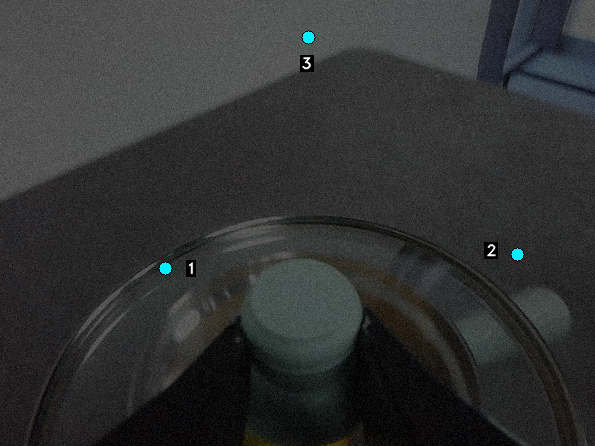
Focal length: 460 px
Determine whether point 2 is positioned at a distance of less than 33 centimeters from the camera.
No.

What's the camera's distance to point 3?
79.1 centimeters.

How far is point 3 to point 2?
52.1 centimeters.

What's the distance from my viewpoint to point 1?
17.6 centimeters.

